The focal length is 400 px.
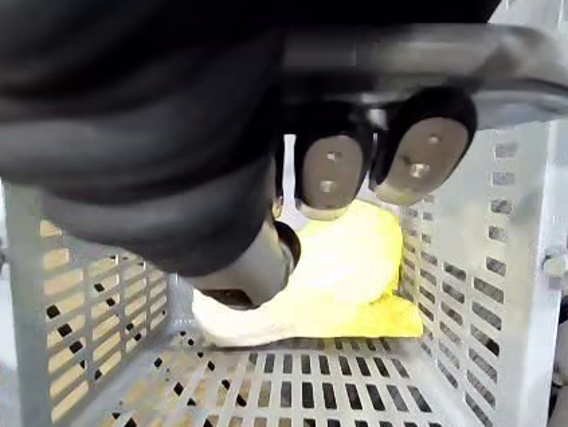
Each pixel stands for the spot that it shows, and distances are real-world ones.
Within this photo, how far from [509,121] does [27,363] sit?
249 mm

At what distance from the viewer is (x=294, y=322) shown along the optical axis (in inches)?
13.82

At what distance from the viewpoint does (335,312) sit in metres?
0.353

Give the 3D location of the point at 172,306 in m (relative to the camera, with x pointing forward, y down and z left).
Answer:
(0.392, 0.093, 0.110)

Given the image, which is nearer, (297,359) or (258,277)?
(258,277)

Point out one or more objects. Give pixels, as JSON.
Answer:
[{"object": "pale yellow cabbage", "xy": [332, 283]}]

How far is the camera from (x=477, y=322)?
257mm

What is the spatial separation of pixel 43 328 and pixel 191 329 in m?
0.166

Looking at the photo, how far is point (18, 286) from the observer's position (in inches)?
8.22

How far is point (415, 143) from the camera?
84 mm

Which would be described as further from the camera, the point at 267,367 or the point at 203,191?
the point at 267,367

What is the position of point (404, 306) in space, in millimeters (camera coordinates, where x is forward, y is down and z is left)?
(358, 82, -105)

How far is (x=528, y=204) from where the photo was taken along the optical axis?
0.675 ft

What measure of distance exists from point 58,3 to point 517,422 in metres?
0.246

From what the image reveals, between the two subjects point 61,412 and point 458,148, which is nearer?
point 458,148

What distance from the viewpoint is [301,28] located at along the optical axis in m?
0.067

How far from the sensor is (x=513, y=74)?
0.236ft
